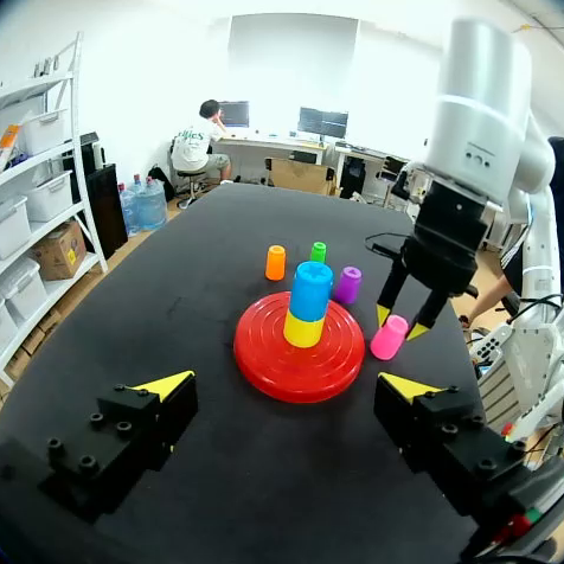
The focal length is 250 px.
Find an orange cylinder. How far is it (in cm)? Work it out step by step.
Position in the image: (277, 255)
Opposite edges: (275, 245), (275, 280)
Size in pixels = 280 - 245 = 35 px
Physical size: about 5.9 cm
Distance from the camera = focal length * physical size / size in pixels = 250 * 5.9 / 35 = 42.1 cm
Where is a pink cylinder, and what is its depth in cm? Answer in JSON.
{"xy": [388, 339], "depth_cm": 30.4}
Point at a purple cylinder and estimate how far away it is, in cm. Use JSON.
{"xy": [346, 294], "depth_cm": 39.8}
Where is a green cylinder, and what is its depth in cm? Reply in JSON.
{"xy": [319, 249], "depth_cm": 43.5}
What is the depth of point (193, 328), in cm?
33.2
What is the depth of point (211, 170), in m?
2.130
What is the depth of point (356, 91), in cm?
199.0
